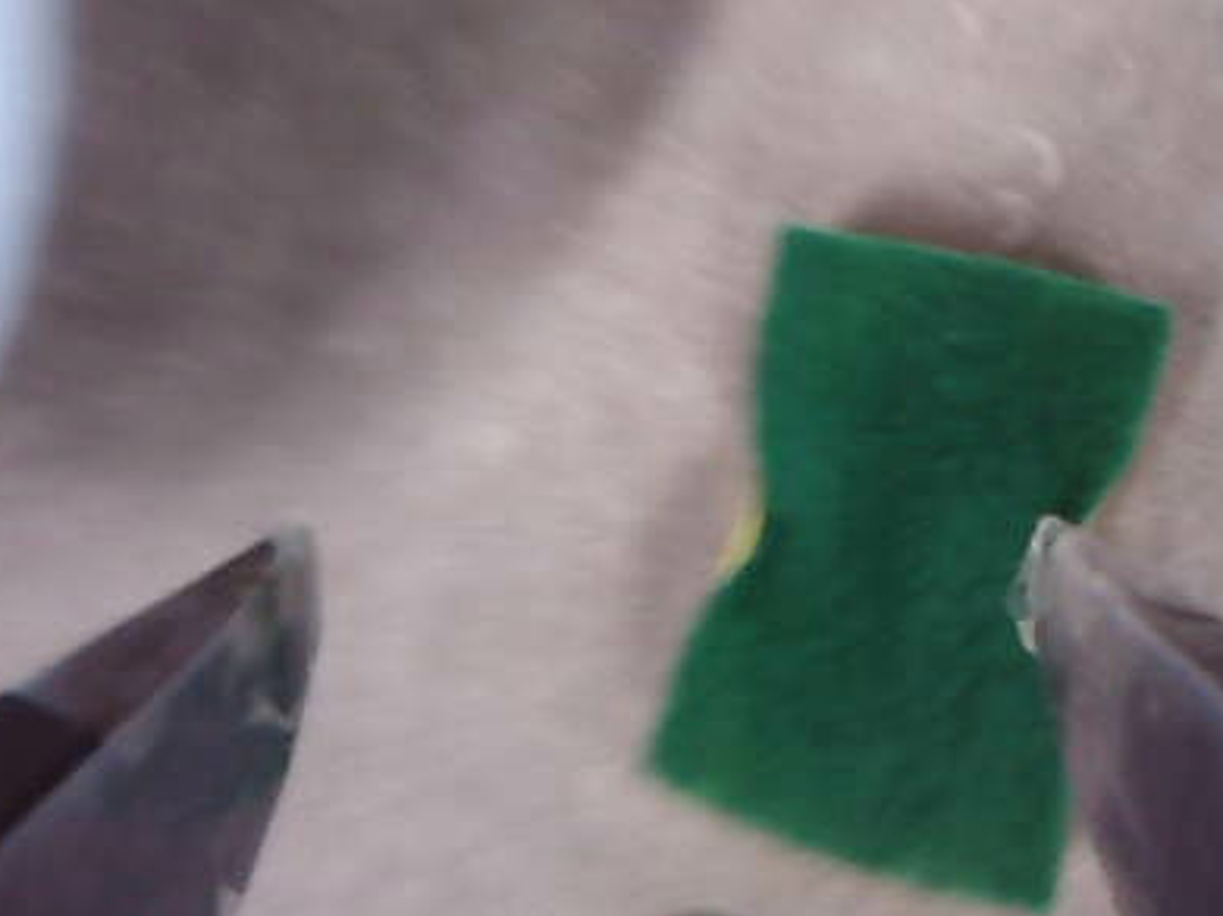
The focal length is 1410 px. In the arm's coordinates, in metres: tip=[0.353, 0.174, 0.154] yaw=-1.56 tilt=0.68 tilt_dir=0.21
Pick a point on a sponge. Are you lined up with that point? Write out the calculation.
Sponge: pixel (914, 553)
Spot straight below the gripper: (769, 632)
Gap right in the image ≈ 0.023 m
Gap up in the image ≈ 0.013 m
Image right, in the arm's axes = (cos(yaw), sin(yaw)) = (cos(-1.56), sin(-1.56)) = (0.011, -1.000)
Image up, in the arm's axes = (-sin(yaw), cos(yaw)) = (1.000, 0.011)
Move = gap right × image right + gap up × image up = 0.023 × (0.011, -1.000) + 0.013 × (1.000, 0.011) = (0.013, -0.023) m
Goal = tip + move = (0.353, 0.174) + (0.013, -0.023) = (0.366, 0.151) m
Distance to move = √(0.013² + (-0.023)²) = 0.026 m
Lined up (within 0.02 m)? 0.026 ≥ 0.02, so no
